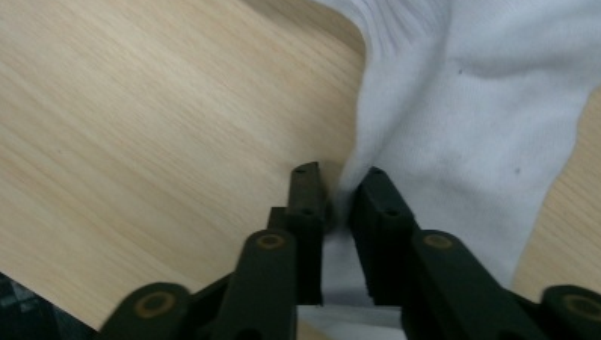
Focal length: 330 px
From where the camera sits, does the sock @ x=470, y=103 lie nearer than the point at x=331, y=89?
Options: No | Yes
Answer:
Yes
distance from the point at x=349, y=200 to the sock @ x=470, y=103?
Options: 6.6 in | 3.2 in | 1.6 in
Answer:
1.6 in
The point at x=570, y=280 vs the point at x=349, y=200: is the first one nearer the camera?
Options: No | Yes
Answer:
No
